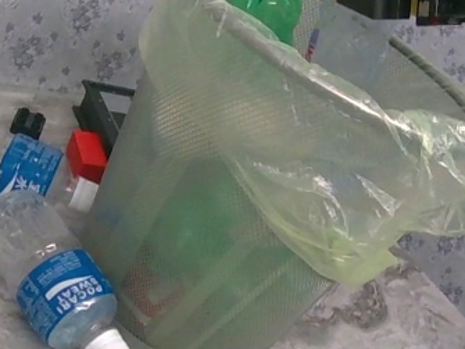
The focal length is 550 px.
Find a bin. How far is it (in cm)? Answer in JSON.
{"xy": [265, 184], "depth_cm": 32.3}
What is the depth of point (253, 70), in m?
0.298
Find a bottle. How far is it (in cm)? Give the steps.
Location: (64, 296)
Opposite edges: (21, 309), (91, 259)
Size in pixels = √((91 − 21)² + (309 − 259)²) = 86 px
Real size ≈ 6.2 cm
Depth = focal length × real size ÷ size in pixels = 550 × 6.2 ÷ 86 = 39.7 cm
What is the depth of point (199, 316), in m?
0.416
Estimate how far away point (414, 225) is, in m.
0.321
